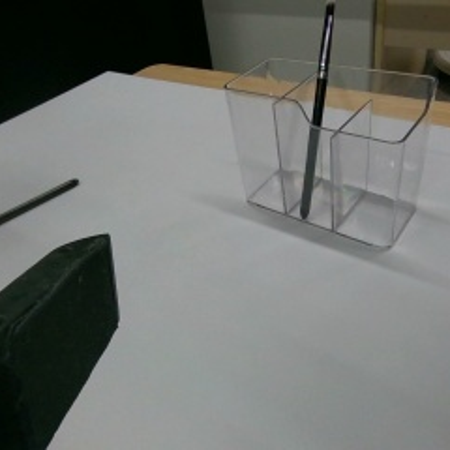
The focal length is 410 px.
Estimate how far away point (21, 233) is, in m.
0.353
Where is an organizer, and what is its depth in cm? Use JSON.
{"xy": [353, 173], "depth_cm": 25.7}
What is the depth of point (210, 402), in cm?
21.6
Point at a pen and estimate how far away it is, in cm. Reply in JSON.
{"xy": [68, 184], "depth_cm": 39.7}
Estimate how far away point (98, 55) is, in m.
1.369
